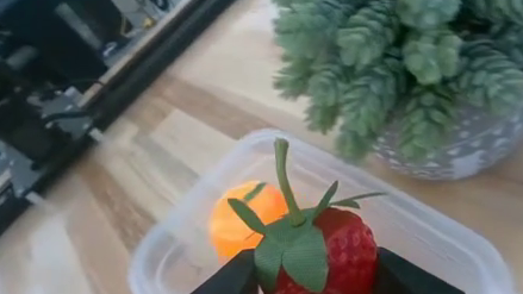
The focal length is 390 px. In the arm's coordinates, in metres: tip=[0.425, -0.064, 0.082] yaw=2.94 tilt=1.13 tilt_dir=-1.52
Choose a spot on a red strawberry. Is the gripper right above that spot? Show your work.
Red strawberry: pixel (318, 266)
Going straight down, the gripper lands at: (314, 262)
Gap right in the image ≈ 0.006 m
Gap up in the image ≈ -0.011 m
Image right, in the arm's axes = (cos(yaw), sin(yaw)) = (cos(2.94), sin(2.94)) = (-0.980, 0.200)
Image up, in the arm's axes = (-sin(yaw), cos(yaw)) = (-0.200, -0.980)
Move = gap right × image right + gap up × image up = 0.006 × (-0.980, 0.200) + (-0.011) × (-0.200, -0.980) = (-0.004, 0.012) m
Goal = tip + move = (0.425, -0.064) + (-0.004, 0.012) = (0.421, -0.052) m
Length of the move = √((-0.004)² + 0.012²) = 0.013 m
Lined up (within 0.02 m)? 0.013 < 0.02, so yes
